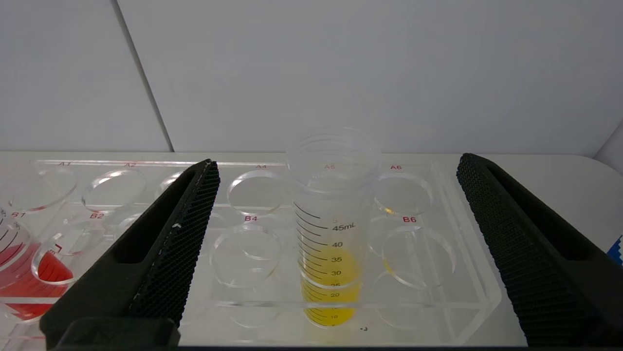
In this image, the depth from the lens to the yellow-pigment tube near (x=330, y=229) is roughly 4.2 inches.
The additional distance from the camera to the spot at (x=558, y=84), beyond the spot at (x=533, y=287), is 6.6 inches.
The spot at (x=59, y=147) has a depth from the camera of 11.8 inches.
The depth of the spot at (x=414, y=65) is 9.4 inches.
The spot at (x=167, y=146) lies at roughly 11.6 inches from the camera.
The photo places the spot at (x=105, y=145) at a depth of 11.6 inches.
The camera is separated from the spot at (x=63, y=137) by 11.4 inches.
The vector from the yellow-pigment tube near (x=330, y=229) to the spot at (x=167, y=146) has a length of 9.5 inches.
